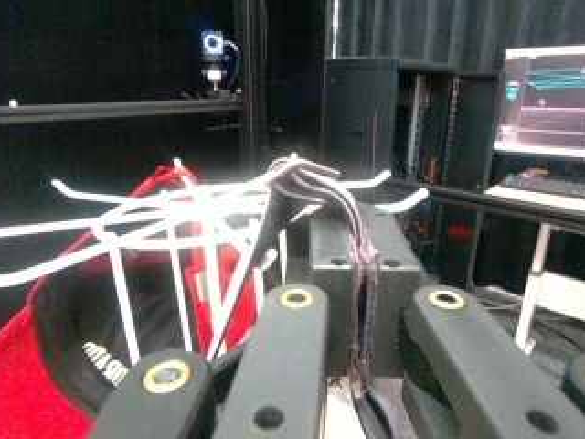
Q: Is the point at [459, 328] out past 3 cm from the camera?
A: yes
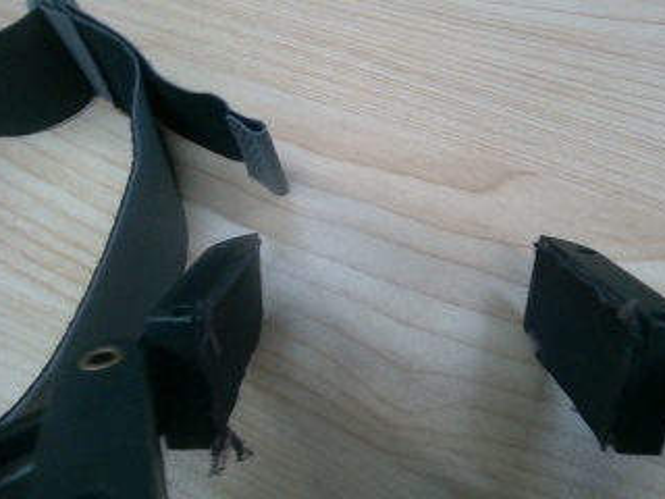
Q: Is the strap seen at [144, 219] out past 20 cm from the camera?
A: no
